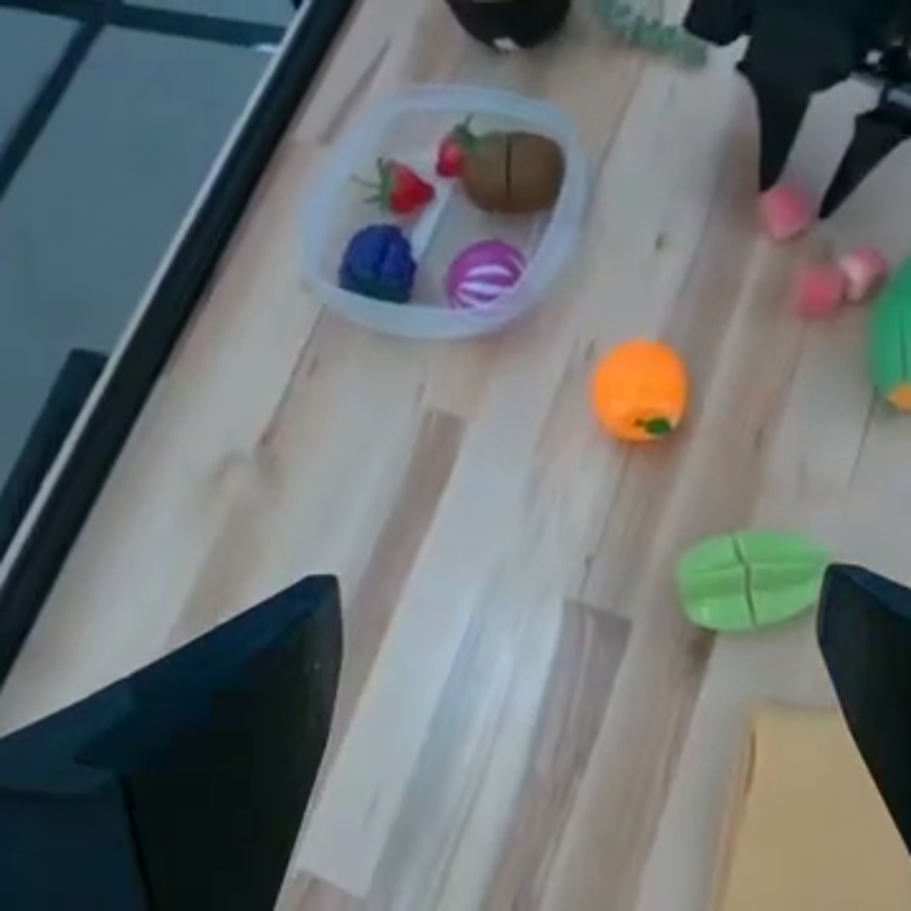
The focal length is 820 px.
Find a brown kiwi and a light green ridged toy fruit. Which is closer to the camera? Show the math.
Brown kiwi: pixel (512, 175), depth ~ 50.2 cm
Light green ridged toy fruit: pixel (750, 573), depth ~ 40.7 cm
Comparison: 40.7 < 50.2
Closer to the camera: light green ridged toy fruit
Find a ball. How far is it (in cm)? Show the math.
Location: (489, 264)
Edges: (451, 306), (511, 245)
Span in pixels = sqrt((511 - 451)**2 + (306 - 245)**2) = 86 px
Physical span ~ 5.1 cm
Distance = focal length * physical span / span in pixels = 820 * 5.1 / 86 = 48.6 cm
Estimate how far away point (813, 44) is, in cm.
38.8
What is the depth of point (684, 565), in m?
0.42
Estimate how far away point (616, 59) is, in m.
0.58
